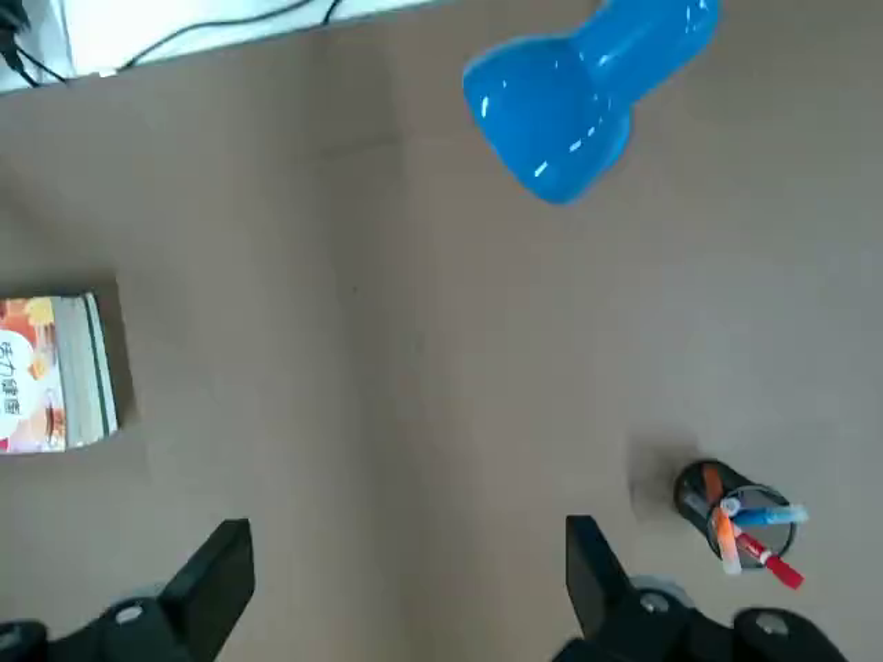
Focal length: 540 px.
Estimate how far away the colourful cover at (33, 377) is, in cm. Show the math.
Actual size: about 17.1 cm
Opposite edges: (33, 298), (33, 451)
Apparent size = 451 - 298 = 153 px
Distance = focal length * actual size / apparent size = 540 * 17.1 / 153 = 60.4 cm
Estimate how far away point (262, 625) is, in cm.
66.1
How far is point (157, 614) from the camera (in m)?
0.10
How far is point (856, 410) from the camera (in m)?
0.62
